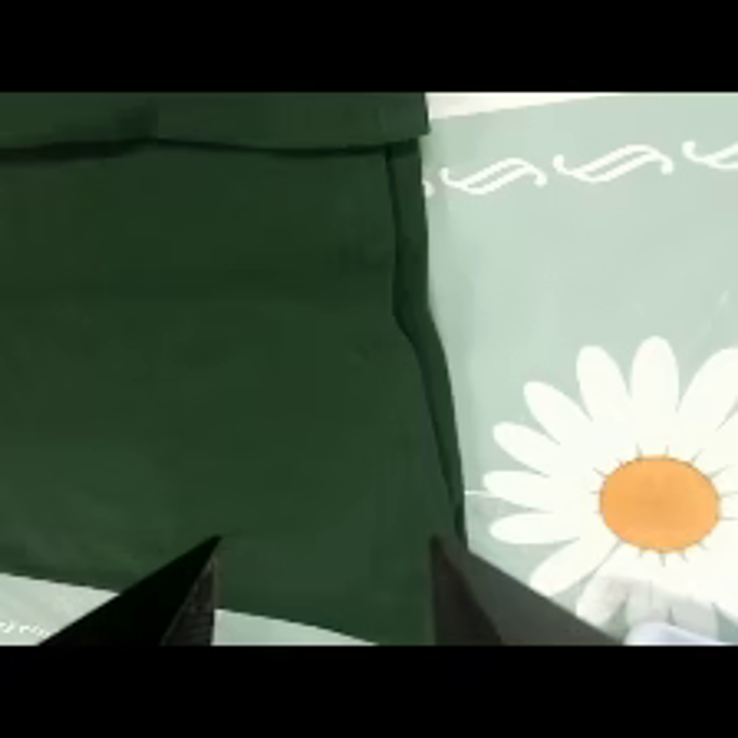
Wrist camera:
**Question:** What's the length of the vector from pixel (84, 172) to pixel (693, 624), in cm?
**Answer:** 29.4

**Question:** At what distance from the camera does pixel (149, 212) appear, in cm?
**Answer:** 29.5

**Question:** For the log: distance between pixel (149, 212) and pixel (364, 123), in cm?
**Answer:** 9.6

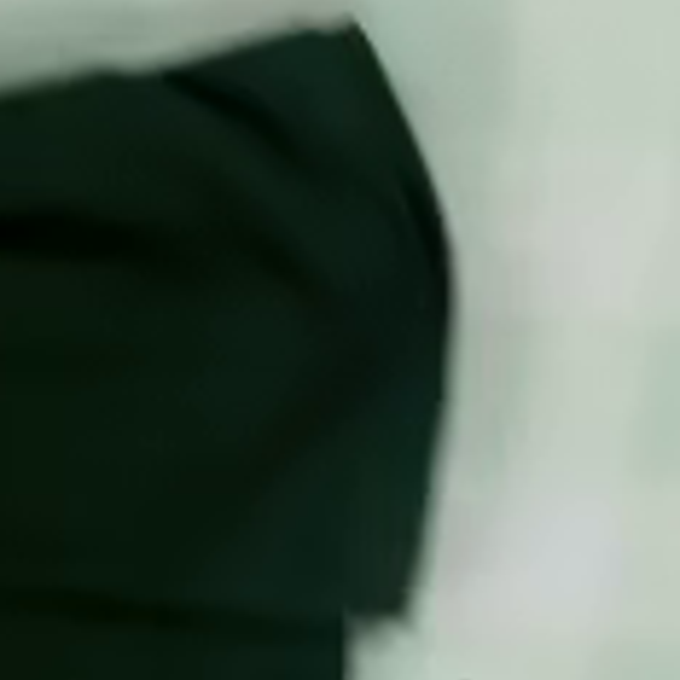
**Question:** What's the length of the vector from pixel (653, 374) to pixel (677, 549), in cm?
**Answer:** 4.2

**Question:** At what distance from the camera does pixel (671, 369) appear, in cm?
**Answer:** 31.4

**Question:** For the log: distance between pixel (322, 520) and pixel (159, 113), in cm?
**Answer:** 10.2

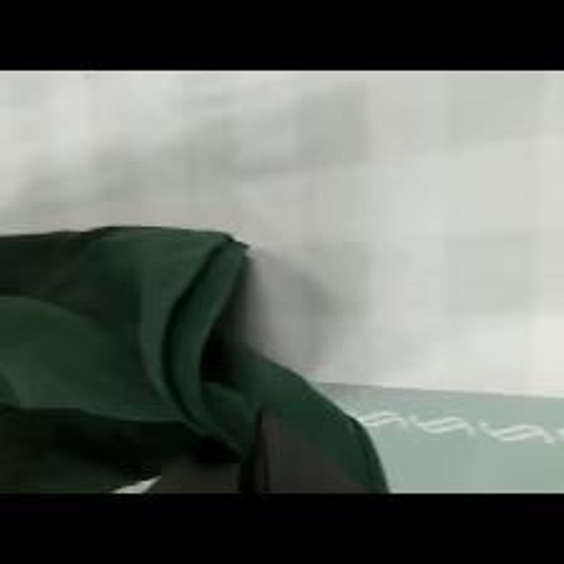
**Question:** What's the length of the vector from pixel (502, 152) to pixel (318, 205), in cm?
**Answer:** 9.3

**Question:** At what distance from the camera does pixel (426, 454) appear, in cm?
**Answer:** 30.9

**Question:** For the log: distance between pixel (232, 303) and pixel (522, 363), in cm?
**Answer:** 16.4

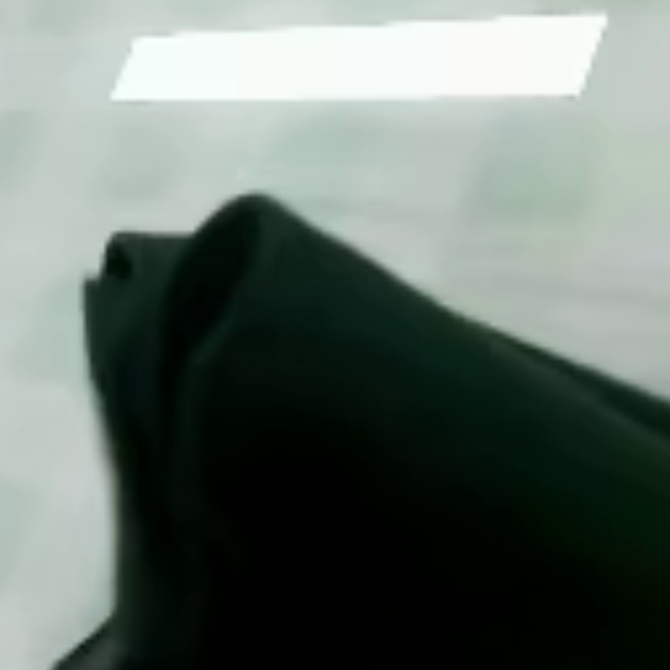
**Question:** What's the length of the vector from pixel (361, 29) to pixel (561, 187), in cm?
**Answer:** 10.8

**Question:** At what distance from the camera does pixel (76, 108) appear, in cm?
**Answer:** 48.4

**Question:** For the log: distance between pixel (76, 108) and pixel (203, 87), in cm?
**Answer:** 6.2

